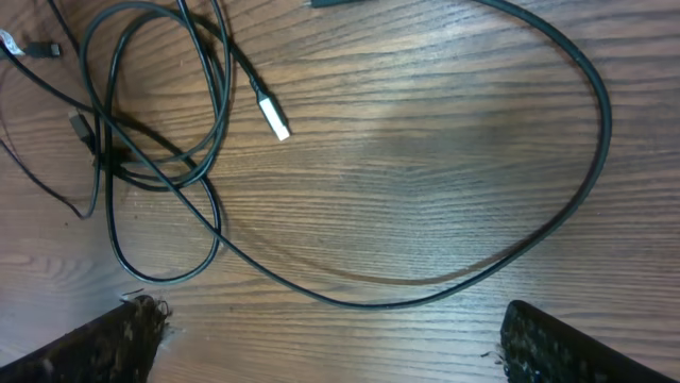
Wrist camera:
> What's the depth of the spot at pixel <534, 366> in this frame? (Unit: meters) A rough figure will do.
0.08
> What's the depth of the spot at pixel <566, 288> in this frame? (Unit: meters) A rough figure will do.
0.20
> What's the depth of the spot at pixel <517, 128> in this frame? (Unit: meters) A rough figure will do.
0.18
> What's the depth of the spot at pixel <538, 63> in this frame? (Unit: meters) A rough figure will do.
0.17
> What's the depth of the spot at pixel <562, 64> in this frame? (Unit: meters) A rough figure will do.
0.16
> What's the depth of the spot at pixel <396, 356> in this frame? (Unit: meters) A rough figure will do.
0.27
